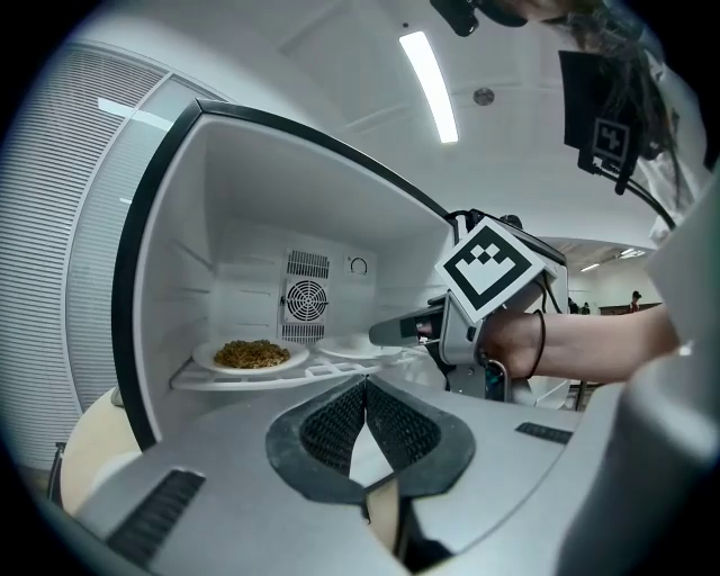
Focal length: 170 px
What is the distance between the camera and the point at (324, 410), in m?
0.068
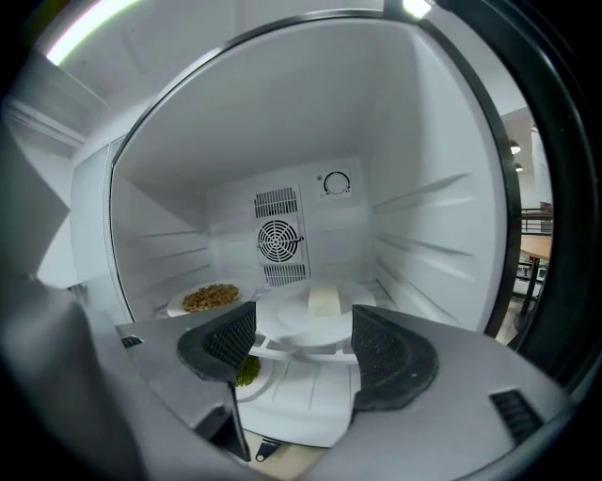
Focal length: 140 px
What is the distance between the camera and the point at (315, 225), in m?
0.255
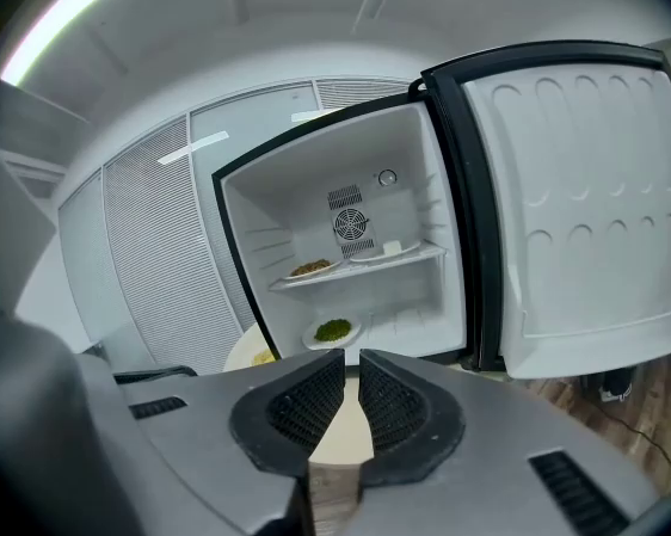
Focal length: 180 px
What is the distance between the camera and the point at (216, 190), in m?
0.311
